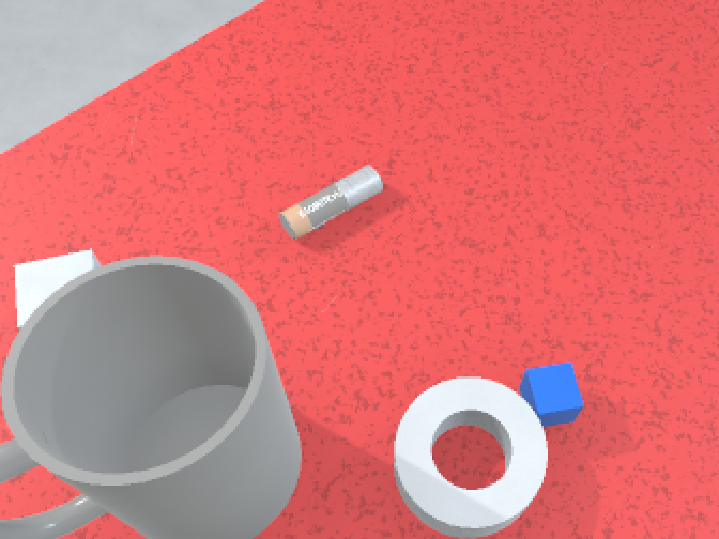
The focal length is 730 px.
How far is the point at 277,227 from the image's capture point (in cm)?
36.1

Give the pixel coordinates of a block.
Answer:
(553,394)

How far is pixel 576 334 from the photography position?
326mm

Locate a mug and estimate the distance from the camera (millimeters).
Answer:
(133,407), 297 millimeters

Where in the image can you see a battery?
[330,202]

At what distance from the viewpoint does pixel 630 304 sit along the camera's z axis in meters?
0.333

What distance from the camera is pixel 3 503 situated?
0.301 m

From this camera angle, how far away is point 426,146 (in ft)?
1.263

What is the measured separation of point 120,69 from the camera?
1.418 m

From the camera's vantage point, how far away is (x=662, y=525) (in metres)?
0.281

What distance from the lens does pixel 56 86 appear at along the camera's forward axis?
4.589 ft
